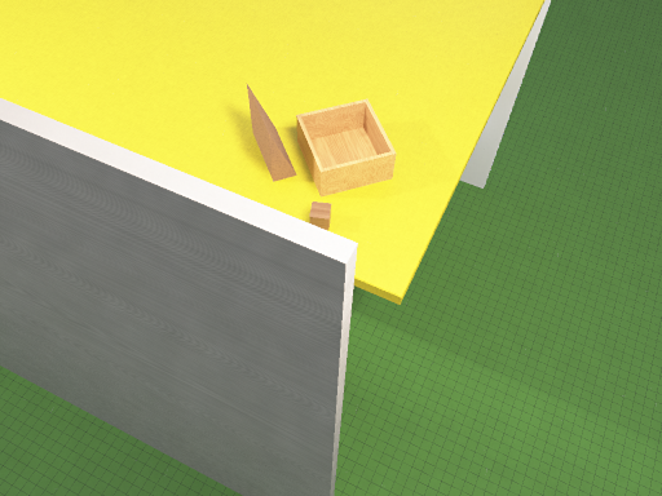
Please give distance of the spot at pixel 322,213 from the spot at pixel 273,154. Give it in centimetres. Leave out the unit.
14.4

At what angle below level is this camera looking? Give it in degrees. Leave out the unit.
57

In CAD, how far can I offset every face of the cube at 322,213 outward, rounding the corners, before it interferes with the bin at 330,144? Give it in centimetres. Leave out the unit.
3.9

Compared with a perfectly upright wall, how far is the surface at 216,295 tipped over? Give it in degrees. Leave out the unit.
0

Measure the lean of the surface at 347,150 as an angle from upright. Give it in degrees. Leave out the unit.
90

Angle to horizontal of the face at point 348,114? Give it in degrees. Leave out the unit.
90

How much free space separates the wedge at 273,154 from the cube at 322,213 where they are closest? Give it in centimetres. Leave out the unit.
9.6

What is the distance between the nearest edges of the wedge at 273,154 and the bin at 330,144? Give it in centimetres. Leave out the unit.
2.7

